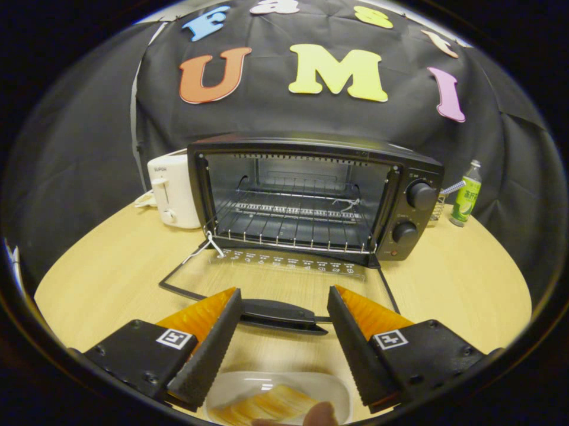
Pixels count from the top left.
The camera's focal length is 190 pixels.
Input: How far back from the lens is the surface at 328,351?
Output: 14 cm
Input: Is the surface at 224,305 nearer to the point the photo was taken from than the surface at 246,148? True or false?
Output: true
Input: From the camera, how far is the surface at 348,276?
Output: 25 cm
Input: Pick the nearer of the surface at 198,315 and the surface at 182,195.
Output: the surface at 198,315
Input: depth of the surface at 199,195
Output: 25 cm
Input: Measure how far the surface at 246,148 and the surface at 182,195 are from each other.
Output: 18 cm
